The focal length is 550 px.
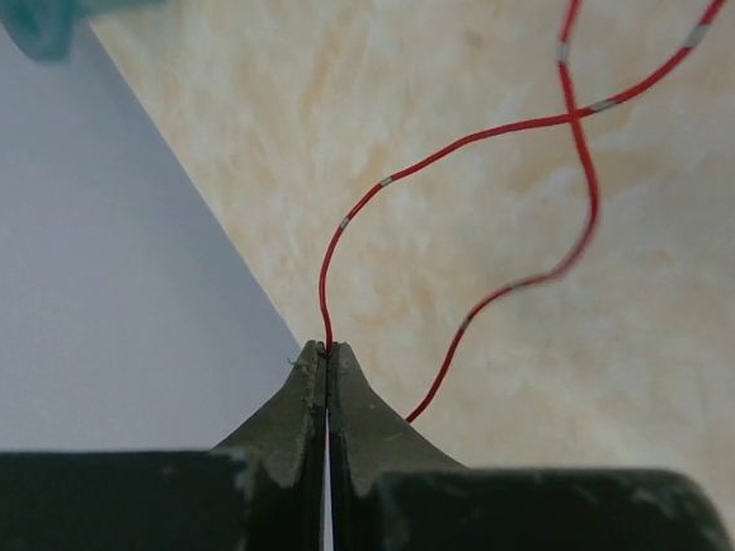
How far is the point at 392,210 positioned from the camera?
0.825 feet

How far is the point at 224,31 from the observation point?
30.4 cm

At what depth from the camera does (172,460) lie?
3.3 centimetres

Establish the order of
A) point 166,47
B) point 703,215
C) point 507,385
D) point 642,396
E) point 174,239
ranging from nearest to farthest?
point 703,215
point 642,396
point 507,385
point 166,47
point 174,239

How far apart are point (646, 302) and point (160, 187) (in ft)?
1.194

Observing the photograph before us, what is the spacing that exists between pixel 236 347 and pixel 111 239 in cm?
12.3

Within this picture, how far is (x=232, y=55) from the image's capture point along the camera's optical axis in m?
0.304

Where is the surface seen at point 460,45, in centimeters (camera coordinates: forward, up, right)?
(20.2, 8.3, 3.3)

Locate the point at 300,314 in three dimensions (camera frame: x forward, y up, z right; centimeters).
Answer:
(33.4, -2.4, -4.2)

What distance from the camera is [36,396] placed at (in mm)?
310

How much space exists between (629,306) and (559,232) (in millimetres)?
33

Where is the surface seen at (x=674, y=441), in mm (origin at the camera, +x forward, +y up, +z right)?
(189, -56, 103)

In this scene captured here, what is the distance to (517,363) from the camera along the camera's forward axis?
0.744ft

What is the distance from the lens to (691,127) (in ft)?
0.521

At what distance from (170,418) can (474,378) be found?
0.198 m

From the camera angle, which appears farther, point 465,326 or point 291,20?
point 291,20

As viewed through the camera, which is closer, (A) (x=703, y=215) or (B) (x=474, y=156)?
(A) (x=703, y=215)

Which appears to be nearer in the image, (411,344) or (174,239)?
(411,344)

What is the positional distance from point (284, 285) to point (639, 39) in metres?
0.229

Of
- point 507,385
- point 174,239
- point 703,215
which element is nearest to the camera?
point 703,215

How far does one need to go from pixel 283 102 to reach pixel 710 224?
201 millimetres

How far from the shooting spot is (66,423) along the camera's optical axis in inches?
12.15

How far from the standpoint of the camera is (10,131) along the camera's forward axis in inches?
15.89
